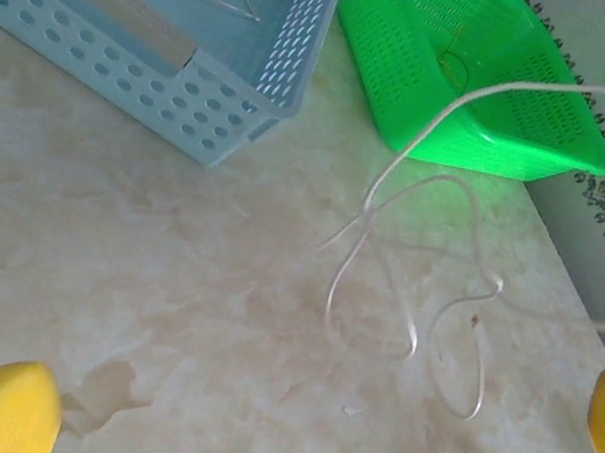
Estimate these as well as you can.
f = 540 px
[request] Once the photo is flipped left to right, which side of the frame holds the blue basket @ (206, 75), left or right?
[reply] Right.
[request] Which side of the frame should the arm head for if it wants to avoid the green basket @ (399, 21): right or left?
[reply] Left.
